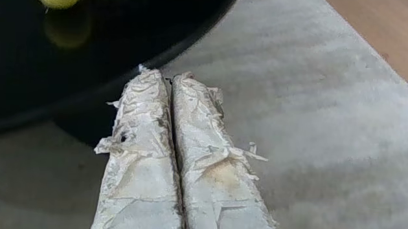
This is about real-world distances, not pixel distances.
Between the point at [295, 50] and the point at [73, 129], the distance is 635 mm.
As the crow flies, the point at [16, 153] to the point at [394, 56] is 992 mm.
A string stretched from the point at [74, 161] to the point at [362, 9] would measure 969 mm.
